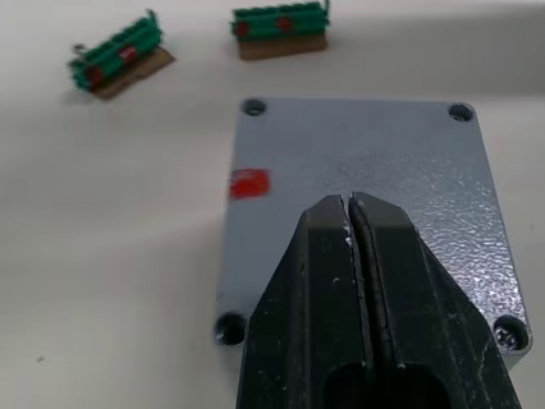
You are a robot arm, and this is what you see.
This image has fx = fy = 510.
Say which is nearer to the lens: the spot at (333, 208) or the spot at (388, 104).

The spot at (333, 208)

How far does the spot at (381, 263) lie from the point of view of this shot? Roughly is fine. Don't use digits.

Seven centimetres

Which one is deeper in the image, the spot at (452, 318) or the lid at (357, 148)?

The lid at (357, 148)

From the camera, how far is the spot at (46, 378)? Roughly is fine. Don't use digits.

Fifteen centimetres

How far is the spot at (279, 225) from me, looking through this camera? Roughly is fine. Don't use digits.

Twelve centimetres

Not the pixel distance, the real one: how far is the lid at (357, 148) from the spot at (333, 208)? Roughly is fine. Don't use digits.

Four centimetres

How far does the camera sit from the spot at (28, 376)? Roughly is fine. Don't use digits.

Fifteen centimetres

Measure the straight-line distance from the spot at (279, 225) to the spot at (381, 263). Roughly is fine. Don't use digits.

Five centimetres

